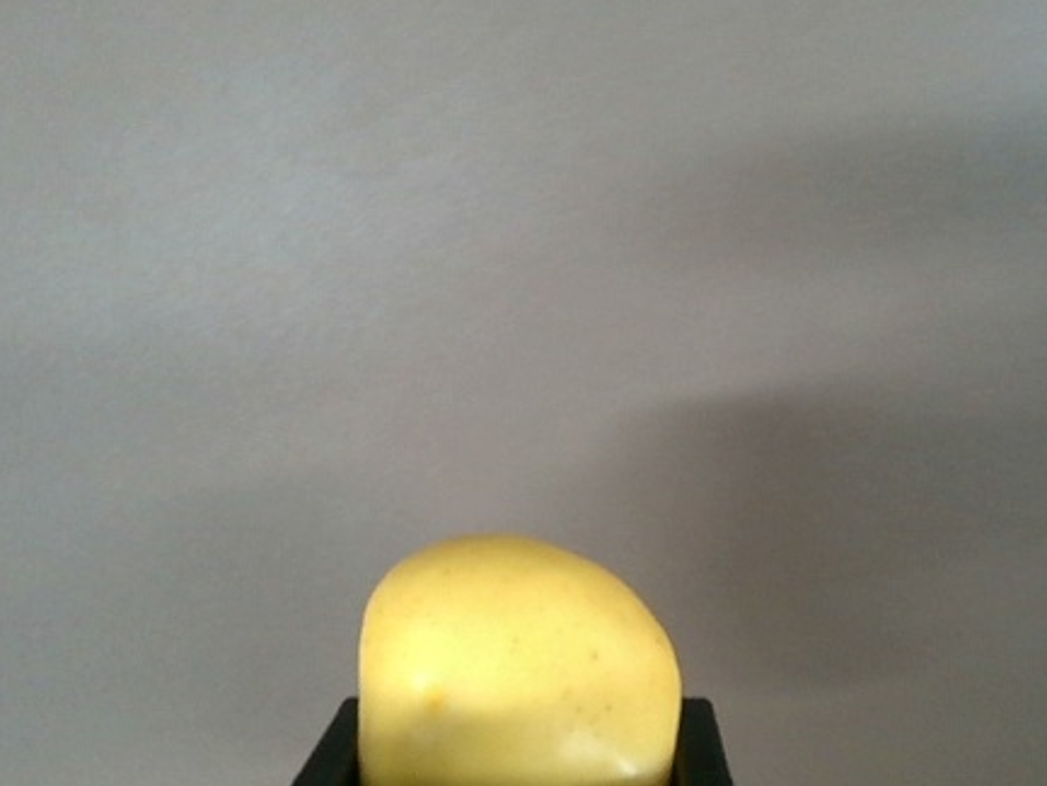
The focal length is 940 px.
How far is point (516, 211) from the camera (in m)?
0.264
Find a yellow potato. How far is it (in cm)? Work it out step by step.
Pixel: (516, 671)
Endpoints: (361, 765), (665, 782)
Size in the image = sqrt((665 - 361)^2 + (782 - 765)^2) = 304 px
Physical size ≈ 4.2 cm
Depth = focal length * physical size / size in the image = 940 * 4.2 / 304 = 13.0 cm
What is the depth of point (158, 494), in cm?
29.3
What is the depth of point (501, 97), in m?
0.257
